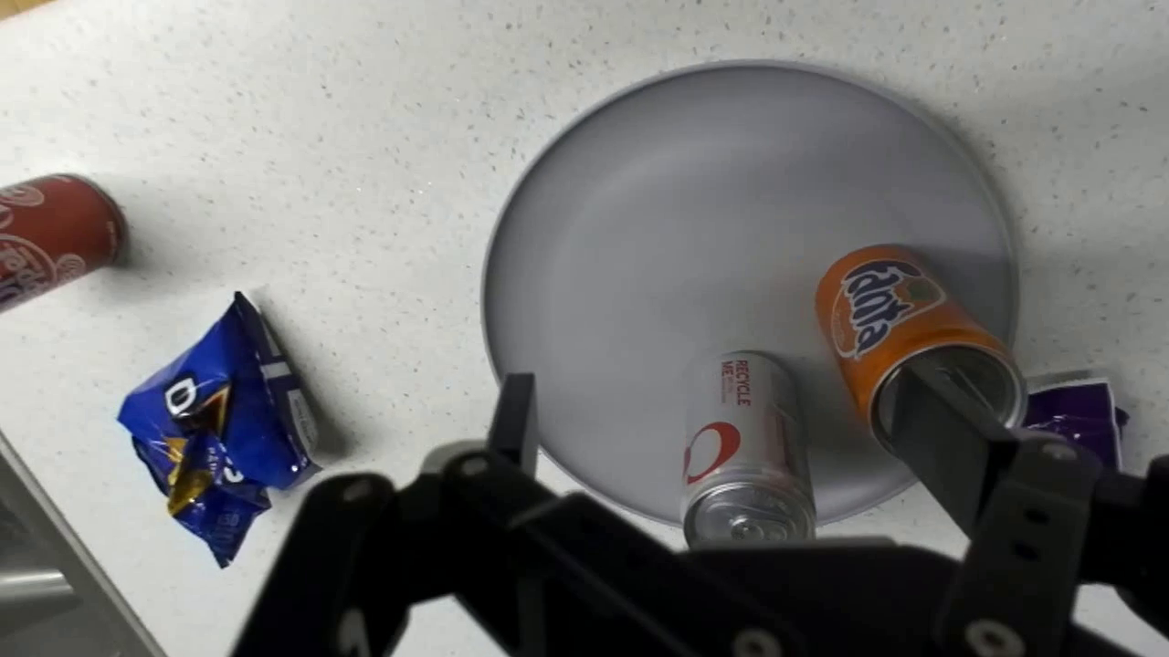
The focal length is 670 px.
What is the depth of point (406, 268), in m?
0.38
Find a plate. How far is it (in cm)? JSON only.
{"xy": [749, 167], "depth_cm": 31.8}
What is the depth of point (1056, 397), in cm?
32.4
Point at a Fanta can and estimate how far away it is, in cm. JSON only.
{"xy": [890, 316], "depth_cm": 26.1}
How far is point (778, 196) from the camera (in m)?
0.32
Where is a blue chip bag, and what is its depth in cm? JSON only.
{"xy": [216, 416], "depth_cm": 37.6}
